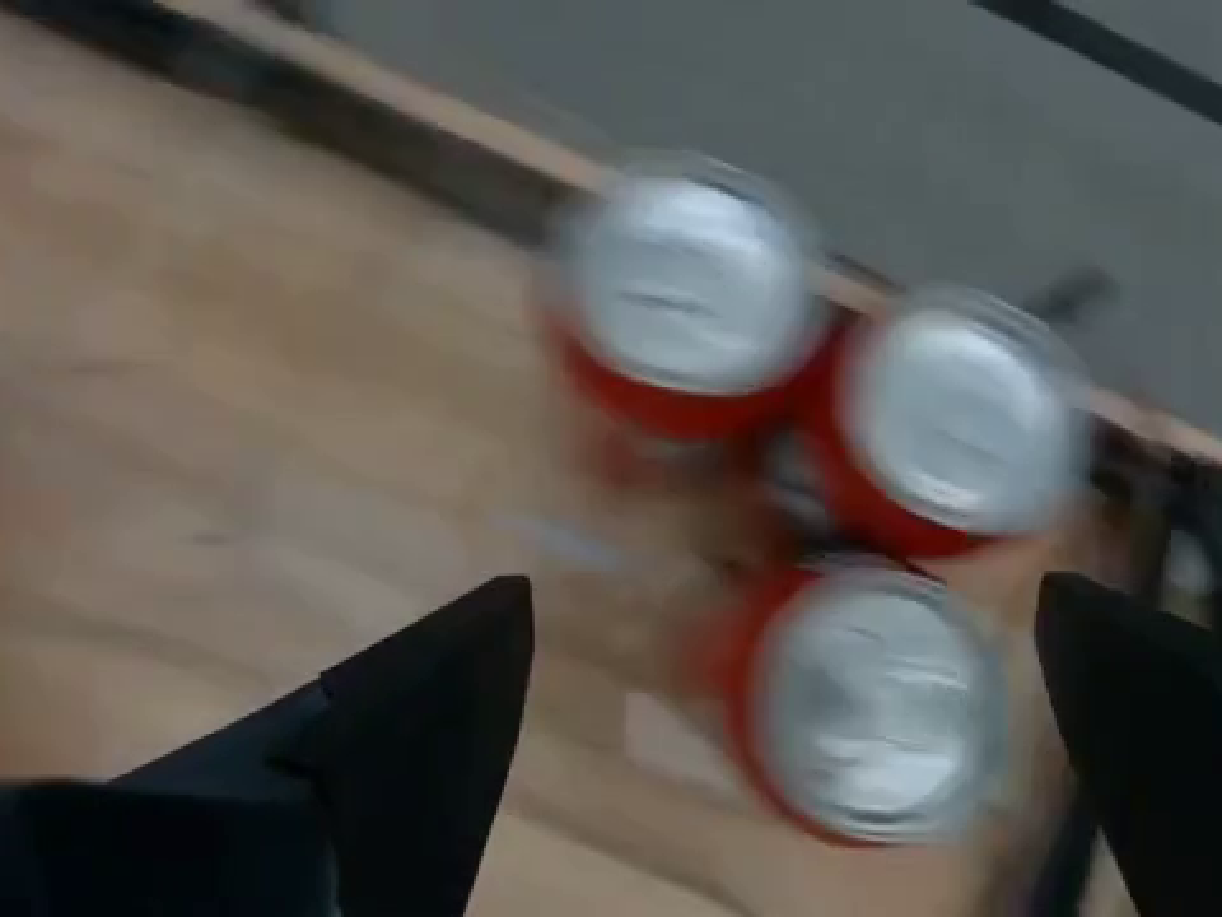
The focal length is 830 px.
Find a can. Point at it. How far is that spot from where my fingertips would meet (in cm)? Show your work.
Where the fingertips would meet: at (771, 603), depth ≈ 10.9 cm
Can: at (854, 673), depth ≈ 17.3 cm
Forward = object depth − fingertip depth = 17.3 − 10.9 = 6.4 cm
Right of the fingertips ≈ 2.3 cm
Down from the fingertips ≈ 2.6 cm
Straight-line distance = √(forward² + right² + down²) = √(6.4² + 2.3² + 2.6²) = 7.3 cm
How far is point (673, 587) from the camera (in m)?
0.30
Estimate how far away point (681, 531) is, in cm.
30.2
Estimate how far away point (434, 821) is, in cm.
7.6
